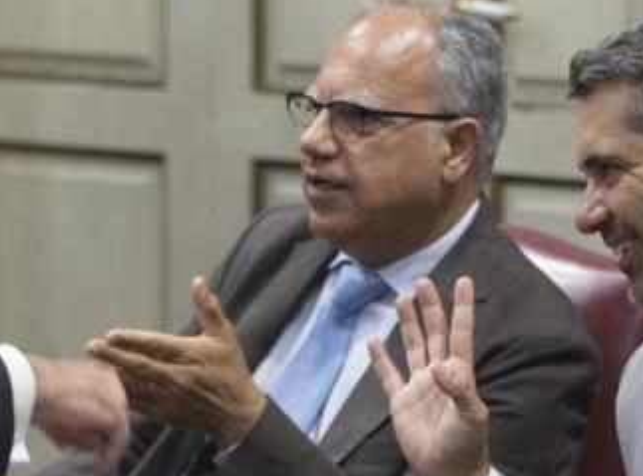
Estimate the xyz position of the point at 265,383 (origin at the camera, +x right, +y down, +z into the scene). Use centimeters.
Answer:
(-7, 17, 608)

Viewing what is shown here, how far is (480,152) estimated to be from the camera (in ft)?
19.8

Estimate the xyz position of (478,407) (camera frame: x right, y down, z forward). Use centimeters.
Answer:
(15, 16, 488)

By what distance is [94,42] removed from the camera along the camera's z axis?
378 inches

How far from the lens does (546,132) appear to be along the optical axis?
856 cm

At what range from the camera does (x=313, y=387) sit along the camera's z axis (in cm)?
600

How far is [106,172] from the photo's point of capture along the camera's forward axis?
31.6ft

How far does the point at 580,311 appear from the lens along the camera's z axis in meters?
5.89

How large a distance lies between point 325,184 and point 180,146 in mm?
3486

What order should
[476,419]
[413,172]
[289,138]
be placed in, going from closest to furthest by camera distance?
[476,419]
[413,172]
[289,138]

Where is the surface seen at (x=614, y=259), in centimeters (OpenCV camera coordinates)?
(33, 3, 578)

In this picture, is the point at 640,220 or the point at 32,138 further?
the point at 32,138

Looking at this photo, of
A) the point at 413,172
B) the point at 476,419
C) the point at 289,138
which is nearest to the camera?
the point at 476,419

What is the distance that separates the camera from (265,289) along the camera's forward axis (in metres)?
6.18

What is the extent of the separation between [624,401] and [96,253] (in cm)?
457

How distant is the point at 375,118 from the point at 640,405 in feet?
3.15

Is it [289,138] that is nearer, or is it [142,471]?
[142,471]

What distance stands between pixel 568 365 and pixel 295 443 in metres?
0.44

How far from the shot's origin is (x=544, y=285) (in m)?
5.82

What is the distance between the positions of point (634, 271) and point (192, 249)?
4493 mm

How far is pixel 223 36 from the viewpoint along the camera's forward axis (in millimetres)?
9302

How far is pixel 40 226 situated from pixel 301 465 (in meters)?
4.48
